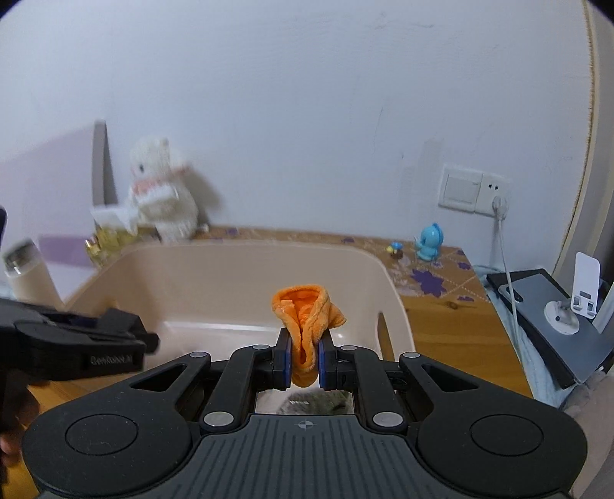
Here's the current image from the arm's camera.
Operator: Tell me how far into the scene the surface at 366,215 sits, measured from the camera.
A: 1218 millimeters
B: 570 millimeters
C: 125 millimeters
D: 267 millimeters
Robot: B
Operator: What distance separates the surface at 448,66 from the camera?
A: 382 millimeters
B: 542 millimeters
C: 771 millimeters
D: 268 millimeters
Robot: A
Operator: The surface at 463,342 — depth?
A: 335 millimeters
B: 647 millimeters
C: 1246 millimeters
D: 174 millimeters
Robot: A
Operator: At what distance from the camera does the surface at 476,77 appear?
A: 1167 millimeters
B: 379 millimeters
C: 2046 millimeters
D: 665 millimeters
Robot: B
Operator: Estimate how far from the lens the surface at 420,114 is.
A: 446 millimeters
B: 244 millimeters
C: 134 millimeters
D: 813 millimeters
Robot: A
